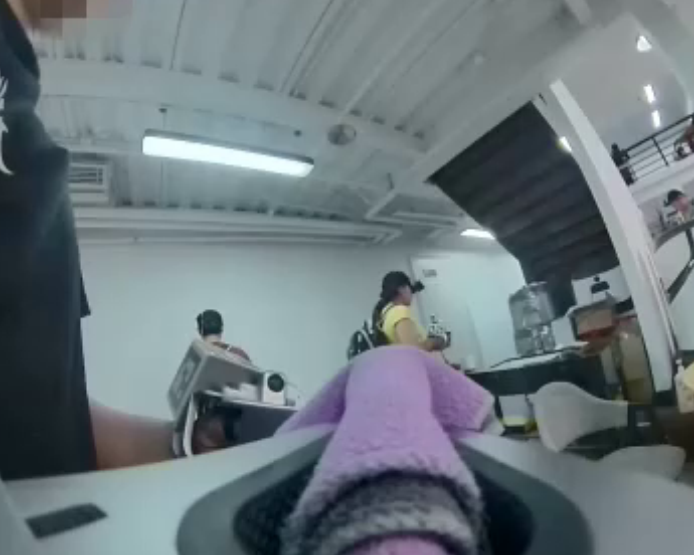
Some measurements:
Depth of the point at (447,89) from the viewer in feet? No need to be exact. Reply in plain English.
Depth: 7 feet.
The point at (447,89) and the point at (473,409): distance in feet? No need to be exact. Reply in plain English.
Roughly 8 feet in a straight line.
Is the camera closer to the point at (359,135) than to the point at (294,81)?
no
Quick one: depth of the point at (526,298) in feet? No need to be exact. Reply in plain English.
Estimated at 9 feet.
